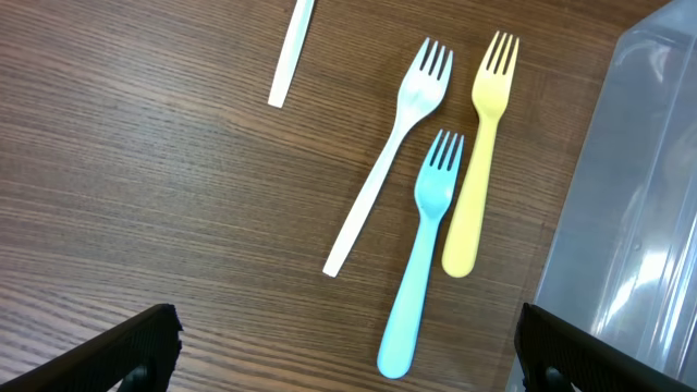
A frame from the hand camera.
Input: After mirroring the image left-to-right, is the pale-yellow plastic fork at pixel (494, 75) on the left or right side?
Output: Left.
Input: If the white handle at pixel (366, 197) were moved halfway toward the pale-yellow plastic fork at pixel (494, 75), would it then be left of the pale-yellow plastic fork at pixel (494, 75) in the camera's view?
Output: Yes.
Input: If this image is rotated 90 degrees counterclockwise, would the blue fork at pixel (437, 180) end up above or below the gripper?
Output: Above.
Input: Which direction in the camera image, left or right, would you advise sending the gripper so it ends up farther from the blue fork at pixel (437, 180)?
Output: Left.
